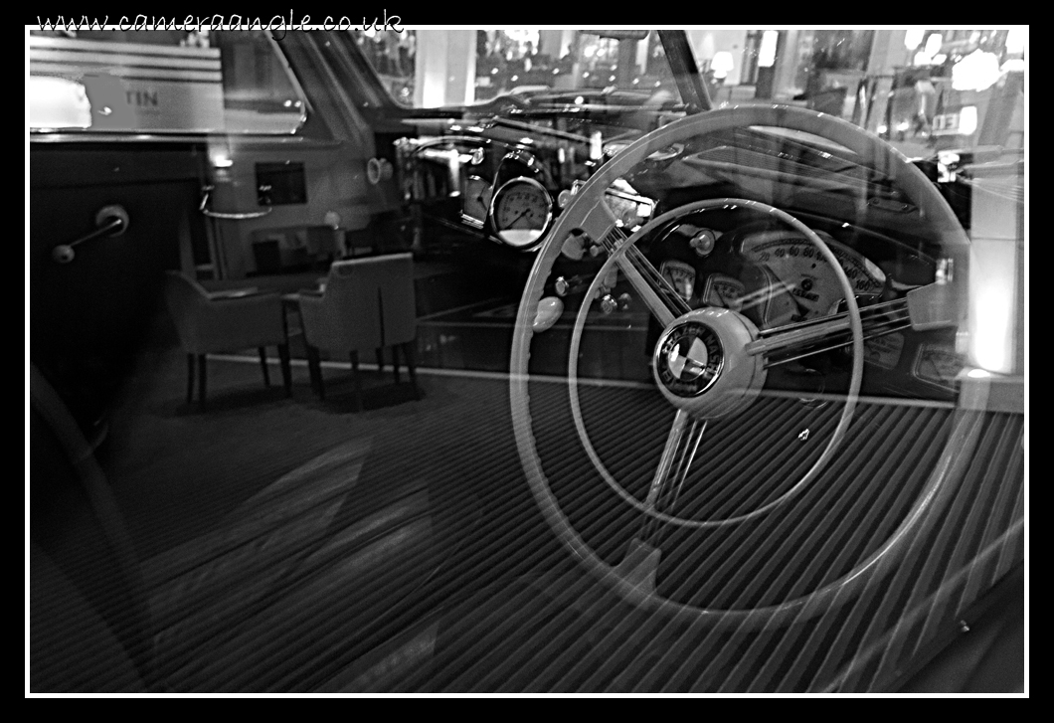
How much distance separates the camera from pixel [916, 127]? approx. 1144 millimeters
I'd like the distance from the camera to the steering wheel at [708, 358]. approx. 1181 millimeters
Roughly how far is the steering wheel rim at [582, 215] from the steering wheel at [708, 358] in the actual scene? approx. 167 millimeters
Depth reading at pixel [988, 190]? approx. 1158 millimeters
